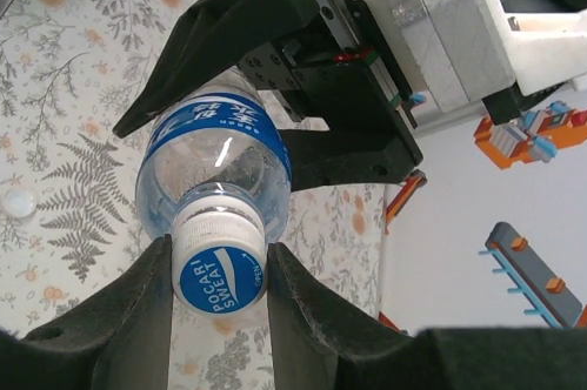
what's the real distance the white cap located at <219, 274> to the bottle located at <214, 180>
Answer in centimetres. About 3.9 centimetres
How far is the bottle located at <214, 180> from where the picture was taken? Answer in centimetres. About 16.3 centimetres
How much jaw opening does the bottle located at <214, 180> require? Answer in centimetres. About 6.2 centimetres
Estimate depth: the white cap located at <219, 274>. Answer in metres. About 0.136 metres
